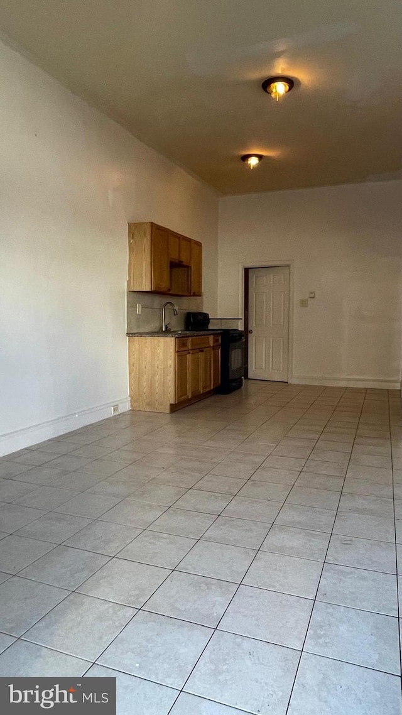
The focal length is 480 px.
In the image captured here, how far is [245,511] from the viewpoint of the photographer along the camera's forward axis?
2.69 meters

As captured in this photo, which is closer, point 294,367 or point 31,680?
point 31,680

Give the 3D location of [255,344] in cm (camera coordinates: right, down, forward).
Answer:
(95, -22, 824)

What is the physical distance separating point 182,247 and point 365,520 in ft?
14.4

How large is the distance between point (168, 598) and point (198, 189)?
647 centimetres

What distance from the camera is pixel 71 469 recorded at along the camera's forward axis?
3.40 metres

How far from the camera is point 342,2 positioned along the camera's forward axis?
3.11 metres

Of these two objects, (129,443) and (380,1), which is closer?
(380,1)

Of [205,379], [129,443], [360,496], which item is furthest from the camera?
[205,379]

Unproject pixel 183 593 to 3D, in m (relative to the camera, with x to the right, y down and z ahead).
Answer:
(-0.07, 0.94, 1.90)

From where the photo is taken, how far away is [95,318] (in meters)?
4.80

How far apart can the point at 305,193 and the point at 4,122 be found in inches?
203

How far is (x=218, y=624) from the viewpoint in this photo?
171 cm

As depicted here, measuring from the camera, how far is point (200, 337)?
19.5 feet

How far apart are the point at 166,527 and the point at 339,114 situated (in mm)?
4354

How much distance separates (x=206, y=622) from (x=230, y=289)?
22.5ft

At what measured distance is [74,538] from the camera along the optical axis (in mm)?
2350

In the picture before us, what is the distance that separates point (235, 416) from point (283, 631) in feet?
11.5

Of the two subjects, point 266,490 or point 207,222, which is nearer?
point 266,490

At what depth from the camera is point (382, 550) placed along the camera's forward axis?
225cm

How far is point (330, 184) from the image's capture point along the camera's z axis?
7.36 metres

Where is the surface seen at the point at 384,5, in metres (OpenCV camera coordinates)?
(1.20, -2.31, 3.13)

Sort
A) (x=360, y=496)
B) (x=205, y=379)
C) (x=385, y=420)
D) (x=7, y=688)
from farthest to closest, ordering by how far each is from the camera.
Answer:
(x=205, y=379) → (x=385, y=420) → (x=360, y=496) → (x=7, y=688)
